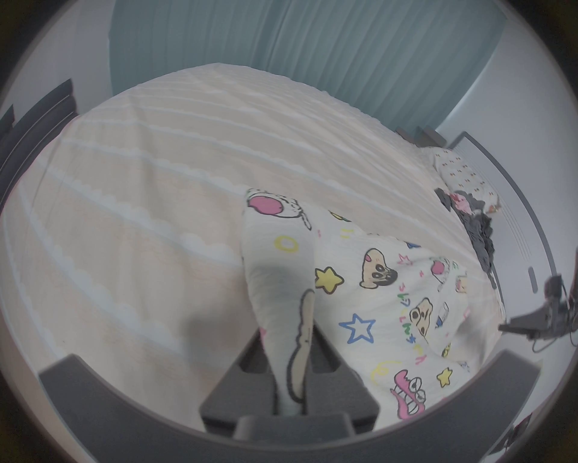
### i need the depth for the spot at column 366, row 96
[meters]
The spot at column 366, row 96 sits about 0.958 m away.

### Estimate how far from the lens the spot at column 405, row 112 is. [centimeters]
It's about 103.4 cm away.

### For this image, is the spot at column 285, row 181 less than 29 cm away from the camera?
yes

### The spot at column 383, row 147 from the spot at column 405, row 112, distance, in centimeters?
Around 128.6 cm.

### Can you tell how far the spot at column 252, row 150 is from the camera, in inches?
Somewhere near 8.2 in.

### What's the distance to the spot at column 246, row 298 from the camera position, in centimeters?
I'd say 11.2 cm.

